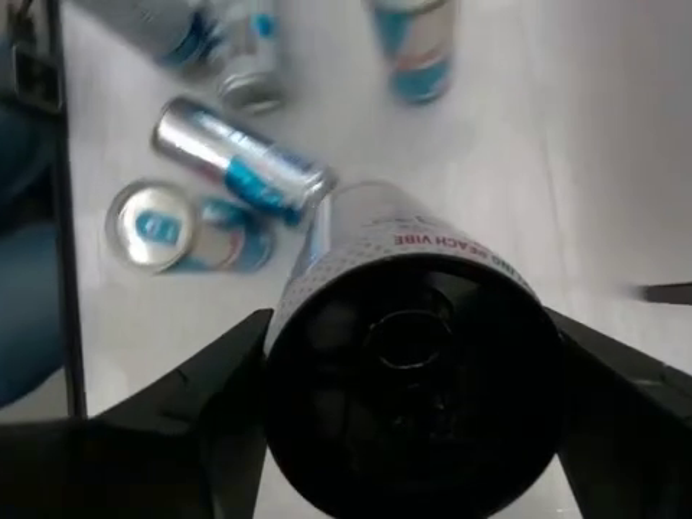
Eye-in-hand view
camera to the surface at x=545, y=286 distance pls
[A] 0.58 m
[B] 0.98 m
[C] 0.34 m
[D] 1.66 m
C
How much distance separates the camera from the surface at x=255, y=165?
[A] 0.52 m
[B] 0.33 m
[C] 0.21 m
B
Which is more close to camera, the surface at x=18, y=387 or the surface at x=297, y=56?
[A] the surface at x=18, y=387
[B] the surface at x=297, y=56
B
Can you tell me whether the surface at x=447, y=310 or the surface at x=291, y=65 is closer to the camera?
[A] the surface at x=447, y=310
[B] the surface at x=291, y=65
A
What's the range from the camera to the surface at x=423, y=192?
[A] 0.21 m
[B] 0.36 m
B
